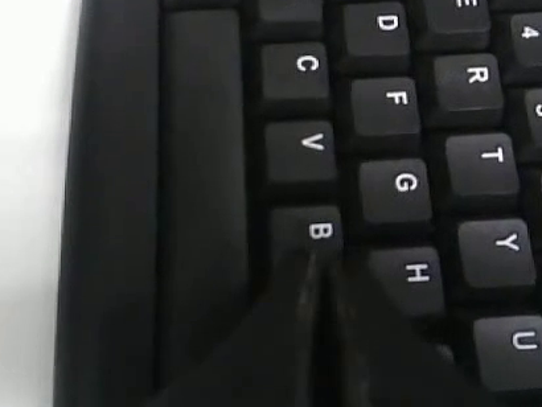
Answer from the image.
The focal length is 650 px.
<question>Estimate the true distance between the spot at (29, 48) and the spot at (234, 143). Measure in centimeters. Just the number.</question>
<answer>6</answer>
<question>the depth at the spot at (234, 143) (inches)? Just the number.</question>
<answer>5</answer>
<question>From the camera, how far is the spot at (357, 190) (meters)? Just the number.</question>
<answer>0.13</answer>
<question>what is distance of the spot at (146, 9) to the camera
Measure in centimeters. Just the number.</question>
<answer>15</answer>
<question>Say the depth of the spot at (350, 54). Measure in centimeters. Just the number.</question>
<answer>14</answer>
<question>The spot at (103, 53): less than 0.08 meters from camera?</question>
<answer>No</answer>
